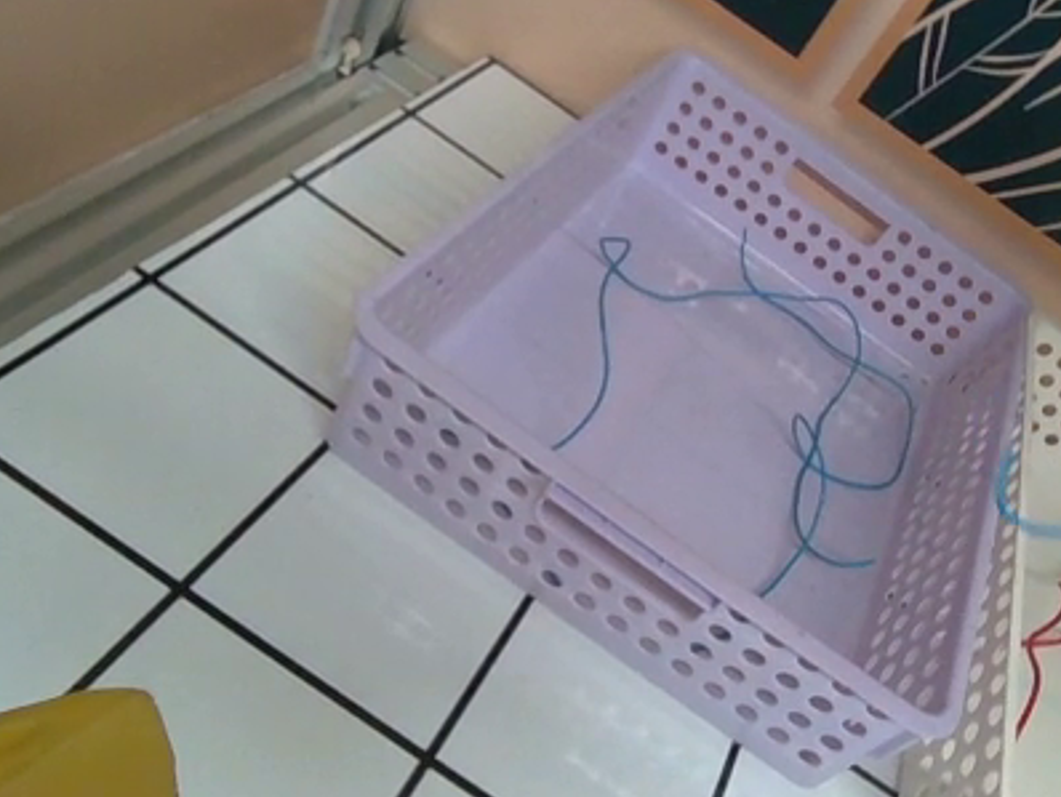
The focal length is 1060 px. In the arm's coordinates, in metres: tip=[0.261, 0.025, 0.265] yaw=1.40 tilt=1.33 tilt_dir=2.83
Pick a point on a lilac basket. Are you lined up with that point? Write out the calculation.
Lilac basket: pixel (646, 529)
Where the gripper would land if lowered vertically: below the image
Error right in the image ≈ 0.081 m
Error up in the image ≈ 0.177 m
Image right, in the arm's axes = (cos(yaw), sin(yaw)) = (cos(1.40), sin(1.40)) = (0.170, 0.985)
Image up, in the arm's axes = (-sin(yaw), cos(yaw)) = (-0.985, 0.170)
Move = error right · image right + error up · image up = 0.081 · (0.170, 0.985) + 0.177 · (-0.985, 0.170) = (-0.161, 0.110) m
Target = tip + move = (0.261, 0.025) + (-0.161, 0.110) = (0.100, 0.135) m
Distance to move = √((-0.161)² + 0.110²) = 0.195 m
Lined up (within 0.02 m)? 0.195 ≥ 0.02, so no
